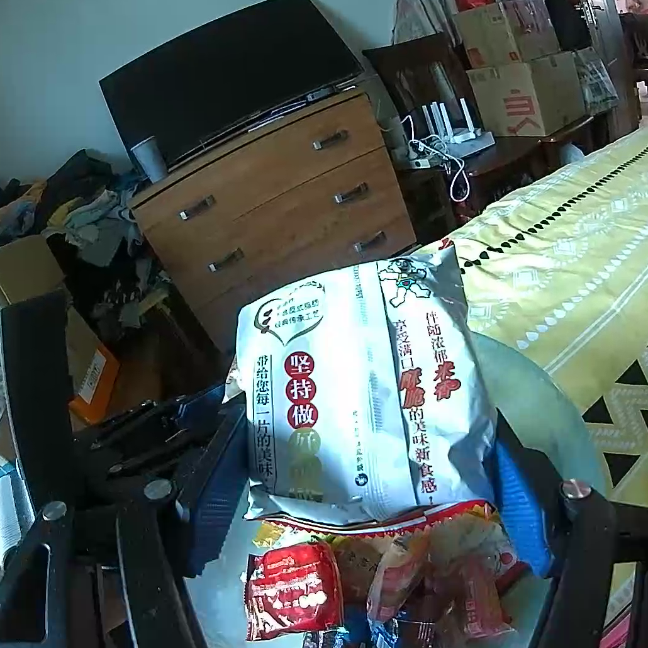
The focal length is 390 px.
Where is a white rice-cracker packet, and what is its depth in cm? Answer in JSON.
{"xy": [369, 409], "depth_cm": 9.5}
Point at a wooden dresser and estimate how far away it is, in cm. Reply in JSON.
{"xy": [299, 196], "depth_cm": 106.9}
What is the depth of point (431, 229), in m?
1.427
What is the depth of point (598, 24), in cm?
131.2
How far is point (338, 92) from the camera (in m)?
1.018
